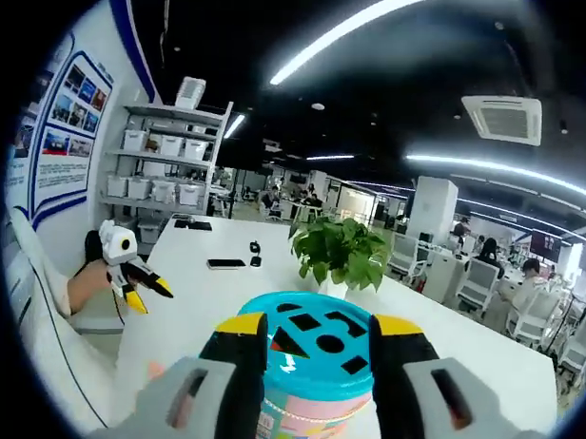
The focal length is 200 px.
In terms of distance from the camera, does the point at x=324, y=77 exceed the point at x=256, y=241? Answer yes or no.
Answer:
yes
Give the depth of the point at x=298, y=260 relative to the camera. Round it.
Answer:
Its depth is about 1.1 m.
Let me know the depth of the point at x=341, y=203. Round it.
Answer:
6.1 m.
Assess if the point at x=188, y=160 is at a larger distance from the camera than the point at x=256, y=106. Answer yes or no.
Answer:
no
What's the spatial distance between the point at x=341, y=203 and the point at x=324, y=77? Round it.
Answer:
4.3 m
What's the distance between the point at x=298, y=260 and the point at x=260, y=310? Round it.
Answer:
roughly 0.8 m
